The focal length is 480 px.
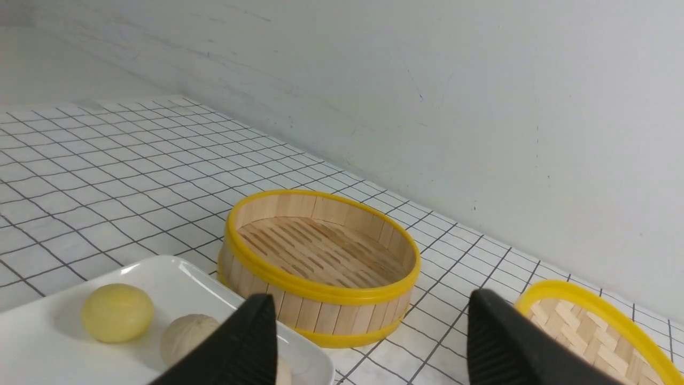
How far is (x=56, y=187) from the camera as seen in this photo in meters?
0.624

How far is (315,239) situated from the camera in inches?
24.01

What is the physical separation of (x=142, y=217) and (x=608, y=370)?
562 mm

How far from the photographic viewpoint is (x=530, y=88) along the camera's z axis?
0.740m

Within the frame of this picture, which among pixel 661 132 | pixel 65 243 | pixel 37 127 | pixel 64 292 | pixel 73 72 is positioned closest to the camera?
pixel 64 292

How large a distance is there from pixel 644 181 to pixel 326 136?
0.547 metres

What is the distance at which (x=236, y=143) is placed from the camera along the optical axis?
93.4 centimetres

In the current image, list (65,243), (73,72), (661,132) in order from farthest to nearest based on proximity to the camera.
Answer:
(73,72)
(661,132)
(65,243)

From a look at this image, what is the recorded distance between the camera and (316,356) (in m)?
0.426

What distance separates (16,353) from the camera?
374 millimetres

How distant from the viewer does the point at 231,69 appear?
41.43 inches

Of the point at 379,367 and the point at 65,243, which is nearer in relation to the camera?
the point at 379,367

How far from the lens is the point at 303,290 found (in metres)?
0.449

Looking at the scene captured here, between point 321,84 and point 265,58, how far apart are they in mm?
149

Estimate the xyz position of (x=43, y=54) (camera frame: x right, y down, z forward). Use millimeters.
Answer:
(-739, -350, 1162)

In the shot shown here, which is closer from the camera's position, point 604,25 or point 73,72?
point 604,25

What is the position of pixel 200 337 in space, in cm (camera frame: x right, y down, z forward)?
(-12.1, 10.9, 38.9)

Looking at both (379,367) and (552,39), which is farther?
(552,39)

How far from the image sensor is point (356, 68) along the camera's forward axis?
2.921 feet

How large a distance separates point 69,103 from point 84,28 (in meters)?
0.495

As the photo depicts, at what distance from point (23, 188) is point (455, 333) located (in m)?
0.553

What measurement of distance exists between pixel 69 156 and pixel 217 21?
474 mm

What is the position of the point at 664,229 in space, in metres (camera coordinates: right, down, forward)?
(0.441, 0.039, 0.688)
